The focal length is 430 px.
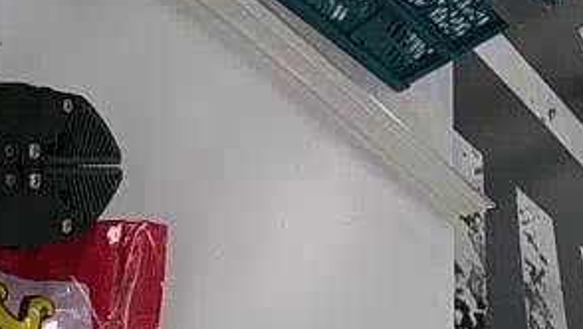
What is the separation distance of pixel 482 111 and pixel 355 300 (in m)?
2.509

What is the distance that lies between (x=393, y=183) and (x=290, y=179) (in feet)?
0.420

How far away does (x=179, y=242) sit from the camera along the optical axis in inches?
9.84

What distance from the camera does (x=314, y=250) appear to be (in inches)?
12.54

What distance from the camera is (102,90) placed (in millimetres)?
250

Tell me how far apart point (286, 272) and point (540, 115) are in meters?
3.444

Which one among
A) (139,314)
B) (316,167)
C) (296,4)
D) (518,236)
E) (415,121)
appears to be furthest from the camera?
(518,236)

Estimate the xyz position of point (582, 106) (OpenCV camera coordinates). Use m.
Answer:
(2.567, -0.521, 4.031)

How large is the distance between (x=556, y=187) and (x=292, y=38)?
10.173 feet

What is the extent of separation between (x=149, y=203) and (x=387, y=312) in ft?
0.691

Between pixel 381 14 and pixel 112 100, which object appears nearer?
pixel 112 100

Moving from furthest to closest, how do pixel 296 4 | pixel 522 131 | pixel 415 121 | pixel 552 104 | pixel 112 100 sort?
pixel 552 104
pixel 522 131
pixel 415 121
pixel 296 4
pixel 112 100

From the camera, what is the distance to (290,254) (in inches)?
11.92

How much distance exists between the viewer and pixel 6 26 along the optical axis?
0.225 m

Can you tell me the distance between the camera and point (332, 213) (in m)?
0.345

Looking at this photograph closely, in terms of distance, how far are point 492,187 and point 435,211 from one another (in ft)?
6.812

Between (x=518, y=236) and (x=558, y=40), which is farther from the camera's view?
(x=558, y=40)

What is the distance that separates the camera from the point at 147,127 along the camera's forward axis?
262 mm

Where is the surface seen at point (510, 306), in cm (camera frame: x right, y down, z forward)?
(97.9, 63.9, 202.0)

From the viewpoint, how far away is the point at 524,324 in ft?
6.702

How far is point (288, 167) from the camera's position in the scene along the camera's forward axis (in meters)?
0.331

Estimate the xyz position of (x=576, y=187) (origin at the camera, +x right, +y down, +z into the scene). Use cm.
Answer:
(197.0, 15.9, 315.9)

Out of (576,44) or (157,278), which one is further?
(576,44)
